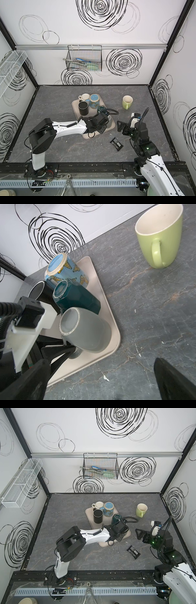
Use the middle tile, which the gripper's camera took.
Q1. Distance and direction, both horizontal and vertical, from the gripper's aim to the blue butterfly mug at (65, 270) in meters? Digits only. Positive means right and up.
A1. [-0.10, +0.02]

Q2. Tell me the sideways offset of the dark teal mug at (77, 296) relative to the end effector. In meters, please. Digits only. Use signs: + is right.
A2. -0.05

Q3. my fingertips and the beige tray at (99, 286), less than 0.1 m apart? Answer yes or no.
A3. no

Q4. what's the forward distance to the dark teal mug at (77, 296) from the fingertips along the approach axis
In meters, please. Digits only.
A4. 0.16

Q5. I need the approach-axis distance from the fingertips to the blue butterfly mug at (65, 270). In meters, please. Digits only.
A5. 0.26

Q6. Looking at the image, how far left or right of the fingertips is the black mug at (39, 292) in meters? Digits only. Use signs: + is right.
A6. -0.19

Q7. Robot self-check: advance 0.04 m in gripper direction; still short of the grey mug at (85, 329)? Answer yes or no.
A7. yes

